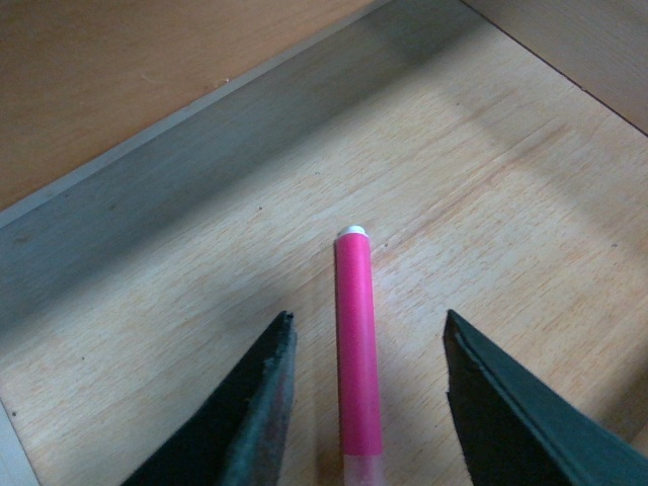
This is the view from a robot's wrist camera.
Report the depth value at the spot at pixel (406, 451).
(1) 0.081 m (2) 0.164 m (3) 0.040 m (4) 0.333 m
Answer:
2
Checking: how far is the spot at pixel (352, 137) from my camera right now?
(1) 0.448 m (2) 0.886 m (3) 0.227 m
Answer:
3
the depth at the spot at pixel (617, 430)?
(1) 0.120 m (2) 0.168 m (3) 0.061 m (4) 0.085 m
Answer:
2
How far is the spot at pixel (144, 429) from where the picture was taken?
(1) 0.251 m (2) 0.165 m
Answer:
2
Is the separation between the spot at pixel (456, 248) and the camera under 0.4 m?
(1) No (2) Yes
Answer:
2
